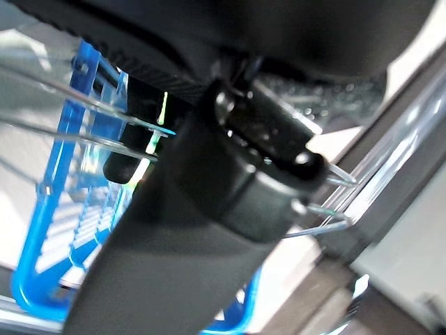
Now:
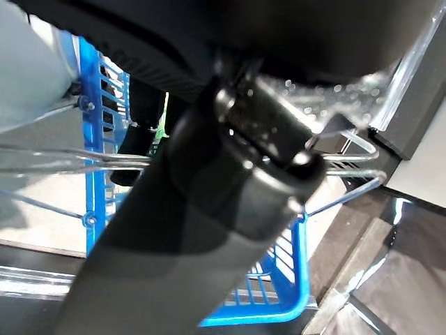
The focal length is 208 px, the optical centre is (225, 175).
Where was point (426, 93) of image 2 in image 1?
[402, 194]
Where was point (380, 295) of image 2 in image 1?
out of view
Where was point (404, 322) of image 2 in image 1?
out of view
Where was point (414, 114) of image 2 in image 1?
[388, 209]
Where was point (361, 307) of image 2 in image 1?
out of view
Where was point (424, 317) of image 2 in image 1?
out of view
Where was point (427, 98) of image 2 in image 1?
[402, 198]
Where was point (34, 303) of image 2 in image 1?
out of view
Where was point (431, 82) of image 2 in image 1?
[408, 185]
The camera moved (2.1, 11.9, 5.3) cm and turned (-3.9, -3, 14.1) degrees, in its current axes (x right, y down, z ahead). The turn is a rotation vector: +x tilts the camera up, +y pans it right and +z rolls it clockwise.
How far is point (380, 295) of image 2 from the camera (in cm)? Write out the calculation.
In image 1: out of view, so can't triangulate
Estimated depth: about 87.1 cm
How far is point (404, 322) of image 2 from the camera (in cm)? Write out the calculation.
In image 1: out of view, so can't triangulate
Estimated depth: about 77.5 cm
